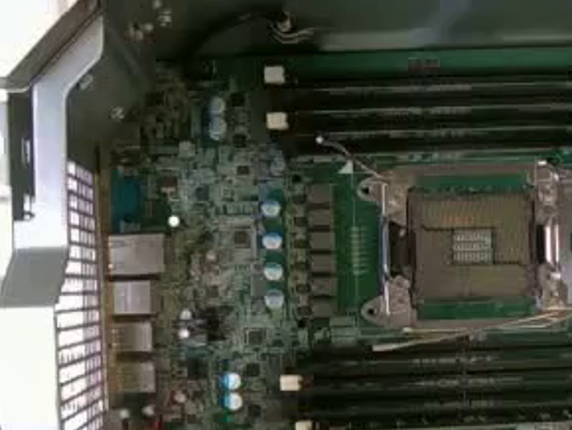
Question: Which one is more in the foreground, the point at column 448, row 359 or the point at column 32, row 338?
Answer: the point at column 32, row 338

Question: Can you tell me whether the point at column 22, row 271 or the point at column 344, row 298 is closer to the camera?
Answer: the point at column 22, row 271

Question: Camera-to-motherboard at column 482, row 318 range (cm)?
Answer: 35.5 cm

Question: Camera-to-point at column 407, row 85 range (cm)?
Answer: 36.4 cm

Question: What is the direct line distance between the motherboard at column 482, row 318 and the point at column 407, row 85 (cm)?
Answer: 11.2 cm

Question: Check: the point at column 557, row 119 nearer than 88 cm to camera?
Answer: yes

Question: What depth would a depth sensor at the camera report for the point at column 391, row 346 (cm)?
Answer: 34.7 cm

